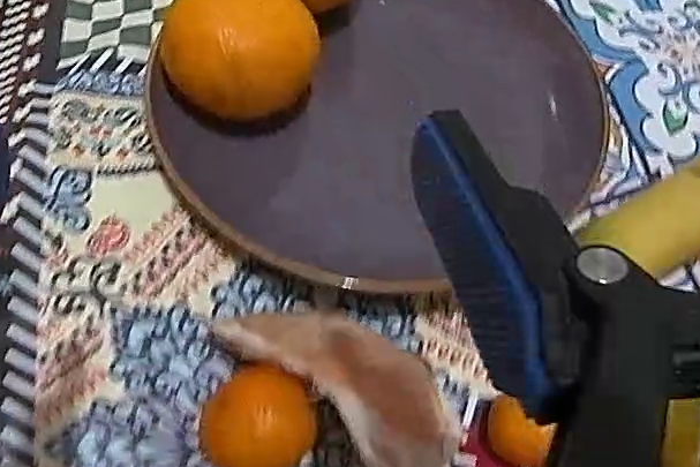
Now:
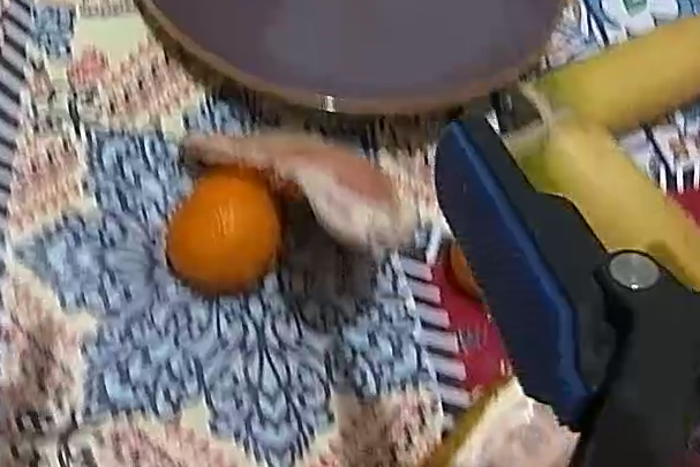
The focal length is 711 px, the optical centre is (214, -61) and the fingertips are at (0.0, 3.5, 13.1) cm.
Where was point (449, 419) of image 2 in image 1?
out of view
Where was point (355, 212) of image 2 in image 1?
[395, 453]
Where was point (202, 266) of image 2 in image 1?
[237, 458]
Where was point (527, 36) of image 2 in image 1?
[569, 184]
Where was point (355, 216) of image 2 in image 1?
[395, 457]
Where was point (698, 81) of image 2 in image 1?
out of view
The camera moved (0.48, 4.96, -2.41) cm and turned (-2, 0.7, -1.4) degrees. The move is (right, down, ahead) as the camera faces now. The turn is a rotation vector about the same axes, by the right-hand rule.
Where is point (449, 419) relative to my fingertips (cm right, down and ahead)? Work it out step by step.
In image 1: out of view, so can't triangulate
Depth by eye ≈ 16.7 cm
Right of the camera ≈ 7.0 cm
Down from the camera ≈ 14.3 cm
Offset = (right, down, depth) − fingertips = (7.0, 14.3, 16.7) − (0.0, 3.5, 13.1) = (7.0, 10.8, 3.6) cm
Would the fingertips close on that exact spot? no
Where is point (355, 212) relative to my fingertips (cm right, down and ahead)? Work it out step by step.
In image 1: (395, 453)
Lens distortion: too large to triangulate
Depth by eye ≈ 15.2 cm
Right of the camera ≈ 3.2 cm
Down from the camera ≈ 6.3 cm
Offset = (right, down, depth) − fingertips = (3.2, 6.3, 15.2) − (0.0, 3.5, 13.1) = (3.2, 2.8, 2.1) cm
Would the fingertips close on that exact spot? no
